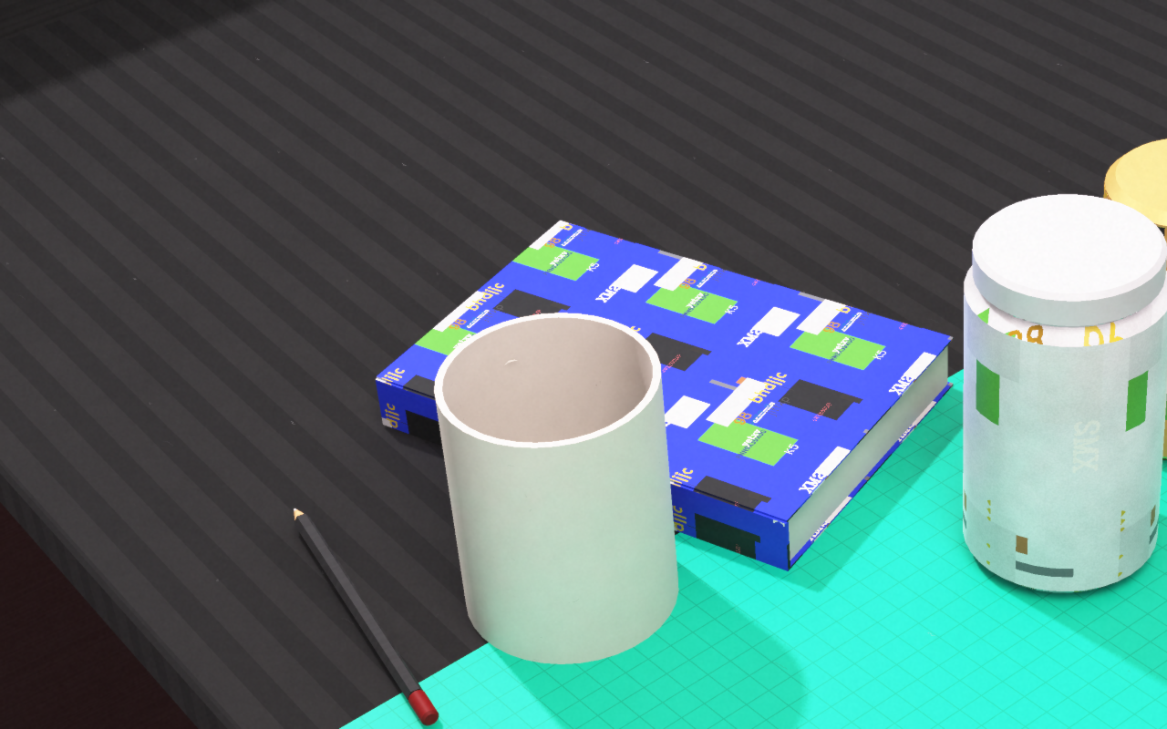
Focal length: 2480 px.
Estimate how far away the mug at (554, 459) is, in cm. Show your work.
Actual size ≈ 13.6 cm
Endpoints: (542, 315), (571, 662)
Size in pixels = √((571 − 542)² + (662 − 315)²) = 348 px
Depth = focal length × actual size / size in pixels = 2480 × 13.6 / 348 = 96.9 cm
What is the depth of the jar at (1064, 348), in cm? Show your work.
Actual size ≈ 15.5 cm
Endpoints: (1063, 592), (1066, 195)
Size in pixels = √((1066 − 1063)² + (592 − 195)²) = 397 px
Depth = focal length × actual size / size in pixels = 2480 × 15.5 / 397 = 96.8 cm
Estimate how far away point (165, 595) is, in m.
1.022
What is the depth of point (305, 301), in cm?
119.1
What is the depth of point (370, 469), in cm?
107.9
